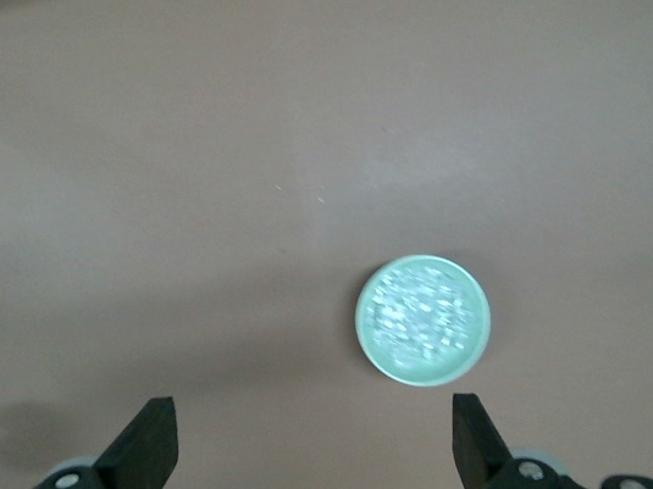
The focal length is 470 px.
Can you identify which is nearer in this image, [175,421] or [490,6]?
[175,421]

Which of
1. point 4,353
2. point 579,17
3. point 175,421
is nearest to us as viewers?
point 175,421

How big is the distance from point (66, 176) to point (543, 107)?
54.7 cm

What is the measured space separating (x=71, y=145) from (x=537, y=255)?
544mm

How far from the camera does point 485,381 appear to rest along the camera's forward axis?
1.757 feet

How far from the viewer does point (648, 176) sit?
1.689 feet

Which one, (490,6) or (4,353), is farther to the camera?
(4,353)

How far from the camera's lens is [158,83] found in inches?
21.05

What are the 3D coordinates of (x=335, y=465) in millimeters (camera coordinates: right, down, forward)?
(10, 254, 548)

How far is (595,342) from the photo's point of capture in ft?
1.730

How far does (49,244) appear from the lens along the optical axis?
1.805ft

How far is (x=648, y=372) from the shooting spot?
1.726 feet

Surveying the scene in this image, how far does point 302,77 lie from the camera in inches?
20.75

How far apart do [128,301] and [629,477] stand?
53.7 centimetres

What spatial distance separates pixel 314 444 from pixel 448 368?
0.180m

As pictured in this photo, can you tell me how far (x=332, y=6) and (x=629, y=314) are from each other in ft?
1.591

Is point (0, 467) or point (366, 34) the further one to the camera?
point (0, 467)

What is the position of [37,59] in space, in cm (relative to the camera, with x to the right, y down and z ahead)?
(-32.8, -21.1, 53.9)

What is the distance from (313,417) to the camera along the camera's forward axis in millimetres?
546

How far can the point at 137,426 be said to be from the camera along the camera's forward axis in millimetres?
131

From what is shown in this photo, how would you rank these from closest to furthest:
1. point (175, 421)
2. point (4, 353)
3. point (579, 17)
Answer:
point (175, 421), point (579, 17), point (4, 353)

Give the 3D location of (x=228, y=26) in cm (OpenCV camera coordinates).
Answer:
(-11.0, -24.6, 52.8)

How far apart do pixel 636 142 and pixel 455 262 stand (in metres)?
0.246
